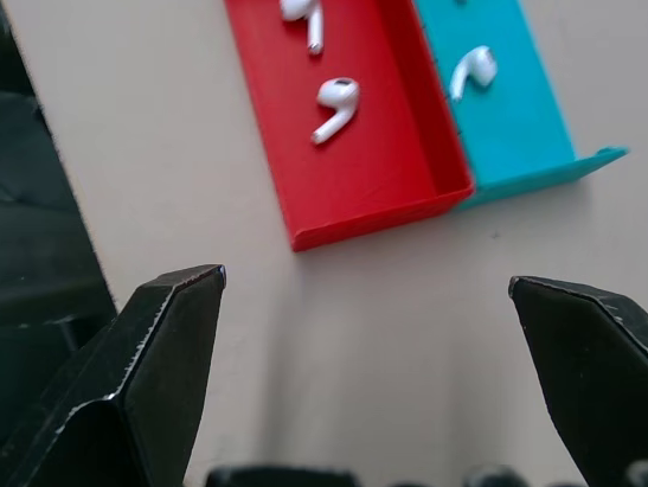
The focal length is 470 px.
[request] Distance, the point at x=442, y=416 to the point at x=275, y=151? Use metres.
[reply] About 0.128 metres apart.
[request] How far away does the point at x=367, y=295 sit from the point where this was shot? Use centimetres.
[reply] Roughly 19.1 centimetres from the viewpoint.
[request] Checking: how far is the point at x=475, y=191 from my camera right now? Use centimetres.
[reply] Around 18.2 centimetres.
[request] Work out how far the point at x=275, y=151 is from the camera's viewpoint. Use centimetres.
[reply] About 20.1 centimetres from the camera.
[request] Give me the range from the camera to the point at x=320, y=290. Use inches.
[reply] Approximately 7.5 inches.
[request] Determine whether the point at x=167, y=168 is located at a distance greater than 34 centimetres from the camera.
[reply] No.
